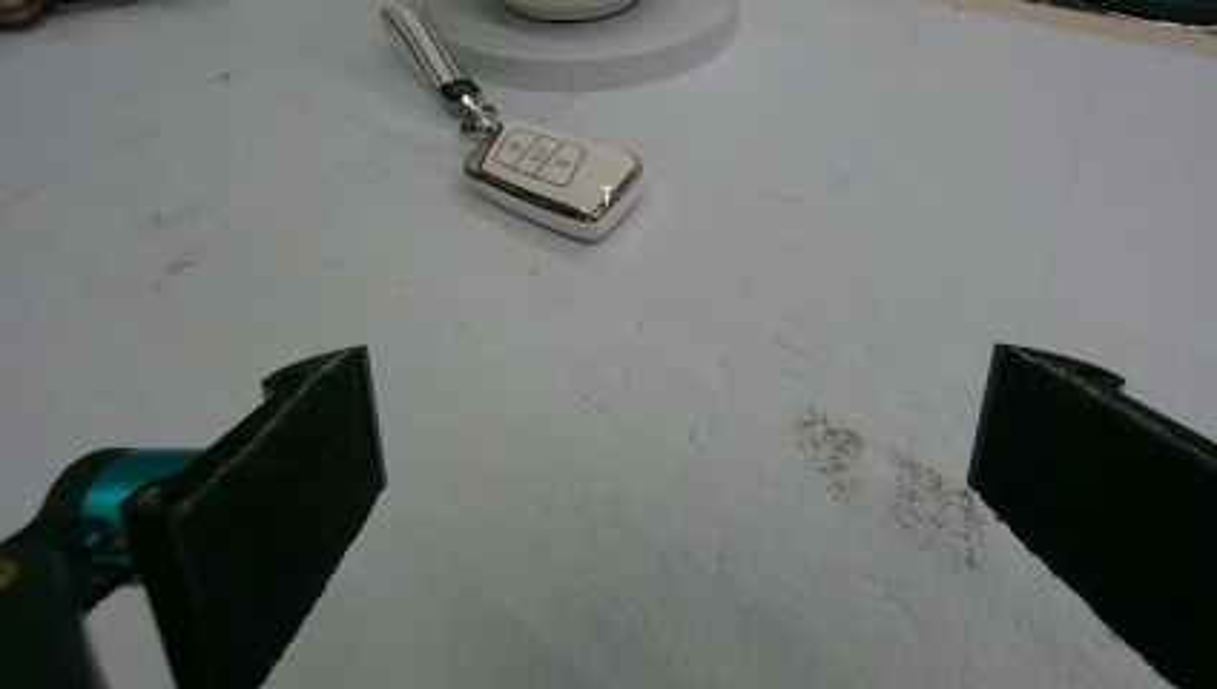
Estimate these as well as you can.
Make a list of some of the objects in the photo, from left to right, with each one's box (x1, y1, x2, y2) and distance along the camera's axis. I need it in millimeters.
white car key fob: [382, 3, 643, 241]; 216 mm
white round base: [428, 0, 741, 92]; 288 mm

